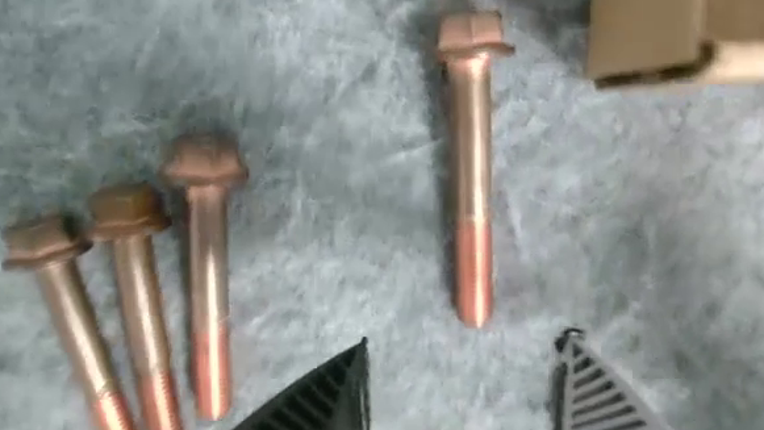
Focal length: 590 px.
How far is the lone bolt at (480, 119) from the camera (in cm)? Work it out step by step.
Physical size ≈ 6.7 cm
Edges: (472, 12), (493, 292)
Size in pixels = √((493 - 472)² + (292 - 12)²) = 281 px
Distance = focal length · physical size / size in pixels = 590 · 6.7 / 281 = 14.1 cm
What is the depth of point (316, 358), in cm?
16.2
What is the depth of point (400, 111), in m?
0.14
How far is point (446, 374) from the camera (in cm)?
16.3
